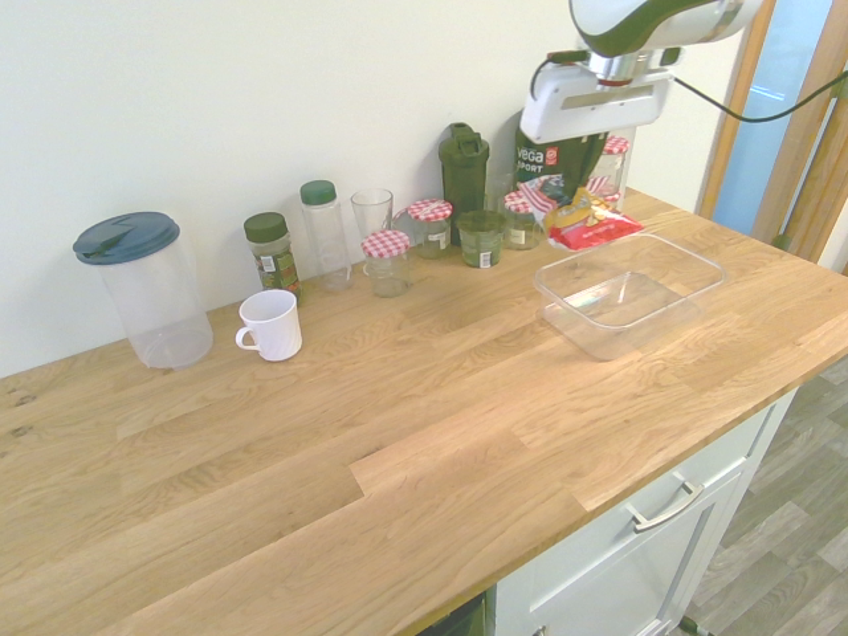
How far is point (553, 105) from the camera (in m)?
0.586
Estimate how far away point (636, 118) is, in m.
0.658
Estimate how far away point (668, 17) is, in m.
0.402
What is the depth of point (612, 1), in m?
0.421
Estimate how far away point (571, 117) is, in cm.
60.9
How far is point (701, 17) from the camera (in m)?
0.444
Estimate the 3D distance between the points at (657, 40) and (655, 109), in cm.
23.7
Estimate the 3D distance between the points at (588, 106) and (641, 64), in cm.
6.7
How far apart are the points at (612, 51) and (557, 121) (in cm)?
15.4
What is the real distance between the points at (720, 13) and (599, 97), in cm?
16.8
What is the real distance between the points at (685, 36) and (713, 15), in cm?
2.5
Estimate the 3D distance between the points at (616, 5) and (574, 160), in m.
0.263
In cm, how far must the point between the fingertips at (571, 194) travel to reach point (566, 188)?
1.2
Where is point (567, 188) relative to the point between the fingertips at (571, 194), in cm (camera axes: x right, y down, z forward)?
-0.8, -0.5, -0.9
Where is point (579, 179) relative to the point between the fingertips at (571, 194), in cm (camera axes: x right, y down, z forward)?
0.2, -1.2, -2.9
